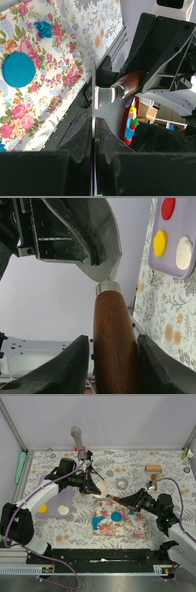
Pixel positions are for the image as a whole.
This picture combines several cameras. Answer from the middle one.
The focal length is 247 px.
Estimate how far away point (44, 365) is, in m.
0.095
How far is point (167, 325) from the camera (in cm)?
53.5
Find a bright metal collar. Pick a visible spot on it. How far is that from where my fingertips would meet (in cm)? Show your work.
Where the fingertips would meet: pixel (113, 338), depth ≈ 14.9 cm
Bright metal collar: pixel (107, 287), depth ≈ 16.8 cm
Ahead = object depth - fingertip depth = 16.8 - 14.9 = 1.9 cm
Right of the fingertips ≈ -0.4 cm
Down from the fingertips ≈ -3.2 cm
Straight-line distance = √(ahead² + right² + down²) = √(1.9² + (-0.4)² + (-3.2)²) = 3.7 cm
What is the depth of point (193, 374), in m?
0.084
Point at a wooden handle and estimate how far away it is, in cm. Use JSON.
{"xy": [110, 311], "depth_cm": 14.8}
